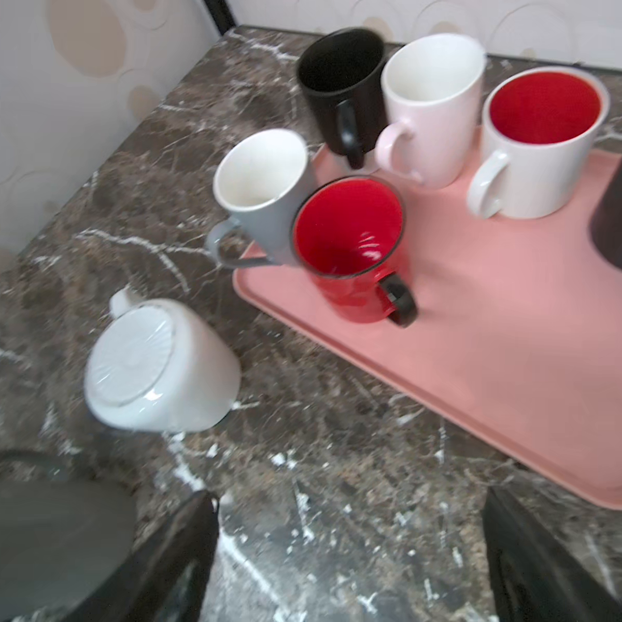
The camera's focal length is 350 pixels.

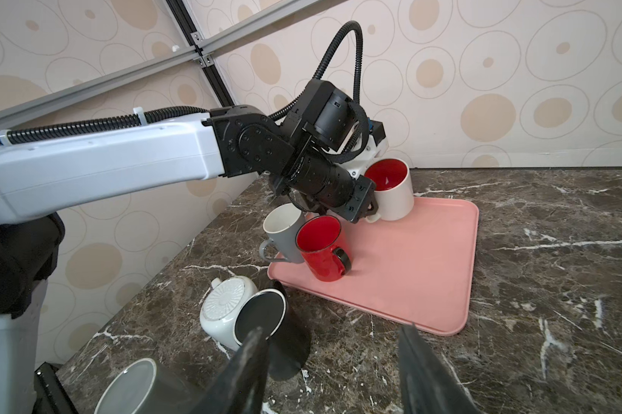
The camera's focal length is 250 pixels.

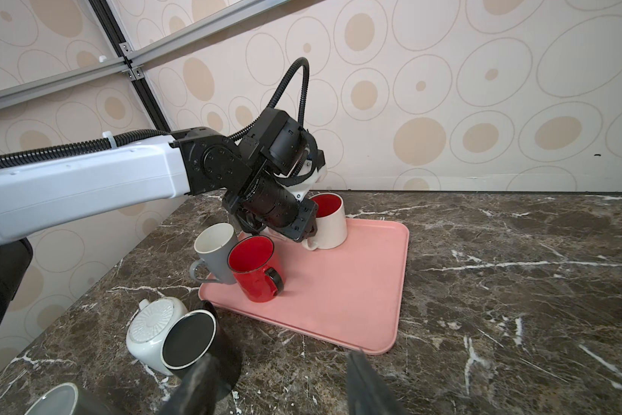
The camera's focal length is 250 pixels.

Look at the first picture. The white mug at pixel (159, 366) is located 20.0 cm from the end effector's fingertips.
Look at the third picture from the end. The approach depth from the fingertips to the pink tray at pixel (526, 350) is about 16.9 cm.
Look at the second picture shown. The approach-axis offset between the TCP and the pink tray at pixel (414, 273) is 27.1 cm.
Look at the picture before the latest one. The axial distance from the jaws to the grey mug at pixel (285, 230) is 33.0 cm.
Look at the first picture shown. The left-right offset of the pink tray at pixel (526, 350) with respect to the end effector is 13.8 cm to the right.
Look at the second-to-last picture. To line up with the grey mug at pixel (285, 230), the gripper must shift left.
